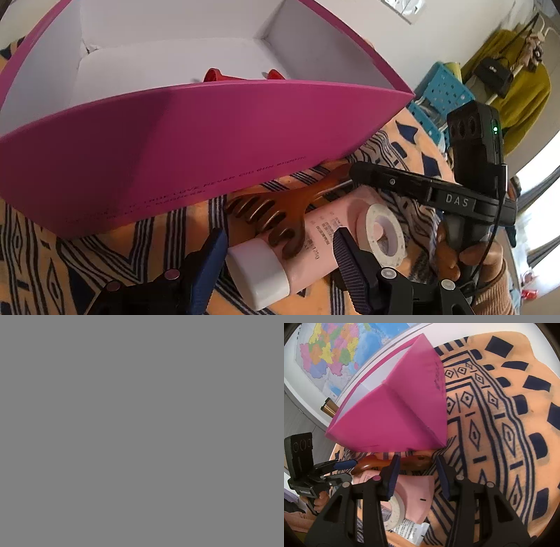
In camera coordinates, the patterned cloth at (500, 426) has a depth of 9.8 cm.
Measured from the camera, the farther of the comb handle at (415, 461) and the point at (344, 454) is the point at (344, 454).
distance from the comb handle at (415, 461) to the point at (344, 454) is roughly 32.2 cm
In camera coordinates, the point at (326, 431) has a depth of 21.4 cm.
